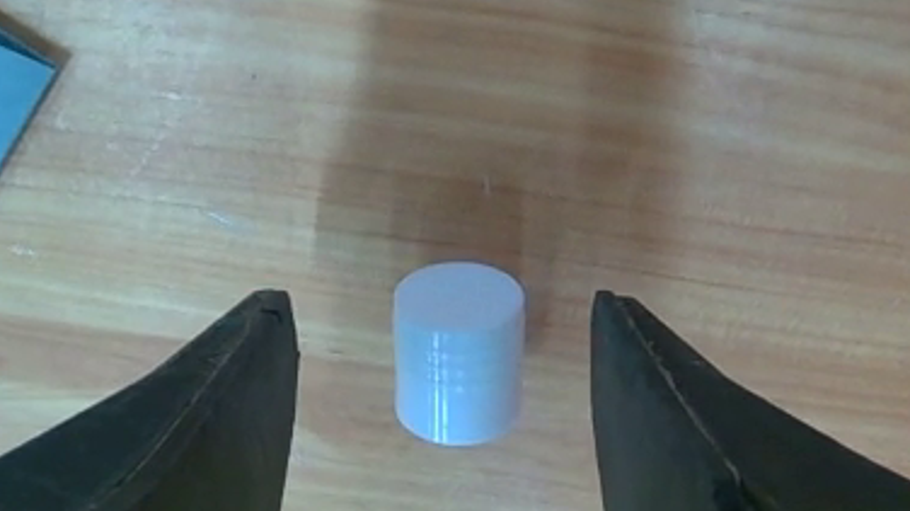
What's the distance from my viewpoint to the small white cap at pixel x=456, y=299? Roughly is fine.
Roughly 15 cm.
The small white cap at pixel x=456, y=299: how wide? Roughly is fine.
Roughly 2 cm.
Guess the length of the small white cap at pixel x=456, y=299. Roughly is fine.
Roughly 3 cm.
